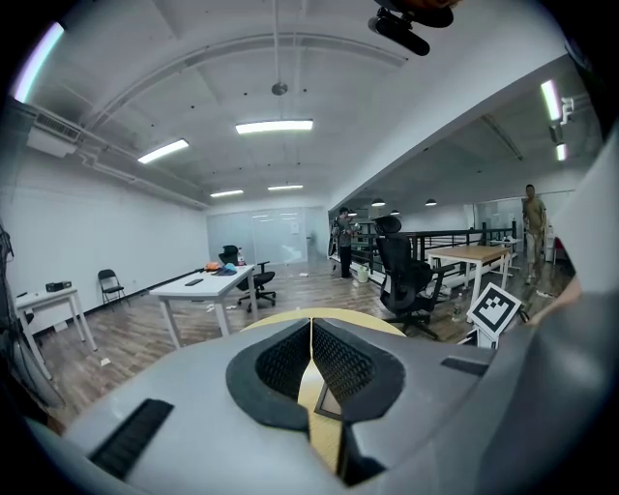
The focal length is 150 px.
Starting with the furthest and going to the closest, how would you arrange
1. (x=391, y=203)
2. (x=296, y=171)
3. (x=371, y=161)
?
(x=391, y=203)
(x=296, y=171)
(x=371, y=161)

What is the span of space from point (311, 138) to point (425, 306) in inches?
168.15

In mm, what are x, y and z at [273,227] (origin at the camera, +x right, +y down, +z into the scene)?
(-1503, -789, 5669)

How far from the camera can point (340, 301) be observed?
2.216 m

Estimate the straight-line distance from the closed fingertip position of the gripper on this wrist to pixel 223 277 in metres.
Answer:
1.263

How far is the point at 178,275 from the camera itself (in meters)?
3.835

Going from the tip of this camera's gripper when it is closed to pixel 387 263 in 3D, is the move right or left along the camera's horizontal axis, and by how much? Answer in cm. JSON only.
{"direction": "right", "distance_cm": 74.3}

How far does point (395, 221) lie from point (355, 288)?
191.9 cm

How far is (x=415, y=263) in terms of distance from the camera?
125.6 centimetres

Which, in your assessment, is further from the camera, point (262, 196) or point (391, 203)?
point (391, 203)

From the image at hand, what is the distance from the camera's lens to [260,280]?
7.083 feet

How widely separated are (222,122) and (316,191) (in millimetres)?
4099

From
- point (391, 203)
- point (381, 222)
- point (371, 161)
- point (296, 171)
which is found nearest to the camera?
point (381, 222)

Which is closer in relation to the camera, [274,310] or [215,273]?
[215,273]

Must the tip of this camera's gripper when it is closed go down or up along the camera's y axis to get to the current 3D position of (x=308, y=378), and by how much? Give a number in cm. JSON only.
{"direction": "down", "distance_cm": 26.5}

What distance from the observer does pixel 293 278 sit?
3.670 meters

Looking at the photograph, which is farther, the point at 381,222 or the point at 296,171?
the point at 296,171

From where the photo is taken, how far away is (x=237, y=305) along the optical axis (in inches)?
88.72

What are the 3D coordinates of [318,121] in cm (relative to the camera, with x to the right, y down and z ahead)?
(17.3, -288.1, 271.9)

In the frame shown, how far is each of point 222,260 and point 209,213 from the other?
4.633 metres

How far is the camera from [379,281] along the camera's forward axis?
270.1 cm

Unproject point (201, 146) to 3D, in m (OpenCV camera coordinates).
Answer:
(-2.864, -2.653, 2.839)

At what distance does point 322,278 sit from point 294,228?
9.471 ft

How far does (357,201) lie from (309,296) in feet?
16.610

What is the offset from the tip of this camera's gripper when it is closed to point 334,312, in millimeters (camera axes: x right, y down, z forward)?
(94, 237, 502)

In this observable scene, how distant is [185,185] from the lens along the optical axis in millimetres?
3814

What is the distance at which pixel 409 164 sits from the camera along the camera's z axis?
4.493 metres
